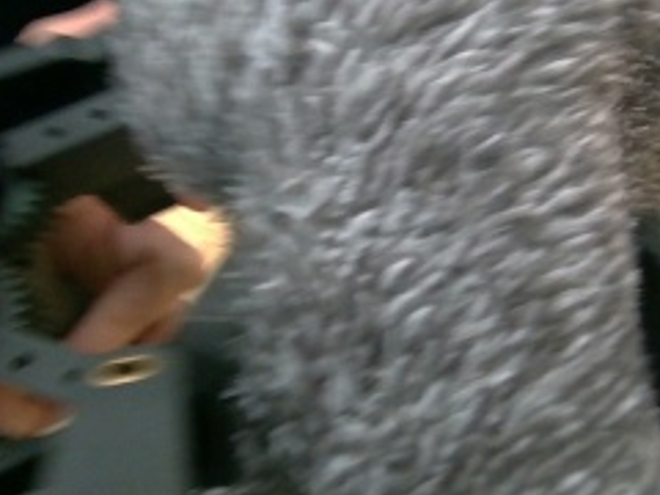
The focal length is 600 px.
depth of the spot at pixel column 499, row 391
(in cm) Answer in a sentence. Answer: The depth of the spot at pixel column 499, row 391 is 6.4 cm.
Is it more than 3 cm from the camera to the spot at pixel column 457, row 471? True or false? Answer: True
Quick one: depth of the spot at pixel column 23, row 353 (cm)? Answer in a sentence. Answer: Looking through the camera, the spot at pixel column 23, row 353 is about 12.3 cm away.
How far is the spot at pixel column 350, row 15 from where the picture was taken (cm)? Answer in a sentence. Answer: As far as I can tell, the spot at pixel column 350, row 15 is 7.0 cm from the camera.
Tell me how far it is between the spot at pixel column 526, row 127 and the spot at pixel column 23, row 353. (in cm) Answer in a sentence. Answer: The Euclidean distance from the spot at pixel column 526, row 127 to the spot at pixel column 23, row 353 measures 10.4 cm.
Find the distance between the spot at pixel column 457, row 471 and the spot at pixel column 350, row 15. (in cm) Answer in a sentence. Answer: distance from the spot at pixel column 457, row 471 to the spot at pixel column 350, row 15 is roughly 5.3 cm
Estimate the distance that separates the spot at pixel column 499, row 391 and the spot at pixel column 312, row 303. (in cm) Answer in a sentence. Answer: The real-world distance between the spot at pixel column 499, row 391 and the spot at pixel column 312, row 303 is approximately 2.3 cm.
